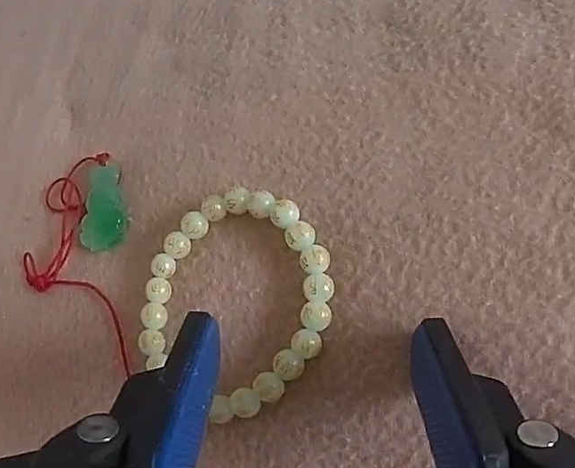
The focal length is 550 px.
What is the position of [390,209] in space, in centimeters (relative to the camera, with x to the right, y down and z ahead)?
(2.7, -0.6, 14.0)

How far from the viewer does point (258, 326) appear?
143 millimetres

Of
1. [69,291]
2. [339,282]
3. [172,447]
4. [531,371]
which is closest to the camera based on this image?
[172,447]

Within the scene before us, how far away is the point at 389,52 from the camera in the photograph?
157 millimetres

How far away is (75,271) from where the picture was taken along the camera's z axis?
6.72 inches

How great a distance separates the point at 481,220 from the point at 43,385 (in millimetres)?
141

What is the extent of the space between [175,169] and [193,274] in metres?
0.04

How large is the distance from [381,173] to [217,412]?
7.7 centimetres

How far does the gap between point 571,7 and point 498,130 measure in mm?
51

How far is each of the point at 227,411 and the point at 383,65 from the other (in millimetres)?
108

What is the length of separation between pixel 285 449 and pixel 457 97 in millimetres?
104

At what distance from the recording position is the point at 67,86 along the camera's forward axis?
207 millimetres

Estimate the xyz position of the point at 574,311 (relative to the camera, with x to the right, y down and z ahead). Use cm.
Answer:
(6.7, 2.0, 11.6)

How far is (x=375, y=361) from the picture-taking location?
130mm

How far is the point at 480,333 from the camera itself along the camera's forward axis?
0.12m

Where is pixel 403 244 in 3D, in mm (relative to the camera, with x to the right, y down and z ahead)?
(29, 3, 136)

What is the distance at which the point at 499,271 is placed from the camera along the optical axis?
0.411ft

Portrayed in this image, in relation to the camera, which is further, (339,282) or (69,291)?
(69,291)

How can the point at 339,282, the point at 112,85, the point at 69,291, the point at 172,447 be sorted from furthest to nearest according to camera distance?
the point at 112,85 → the point at 69,291 → the point at 339,282 → the point at 172,447

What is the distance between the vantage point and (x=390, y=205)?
0.462 feet

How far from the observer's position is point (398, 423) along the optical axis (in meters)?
0.12

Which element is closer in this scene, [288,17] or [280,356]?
[280,356]

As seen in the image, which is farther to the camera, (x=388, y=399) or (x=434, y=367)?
(x=388, y=399)
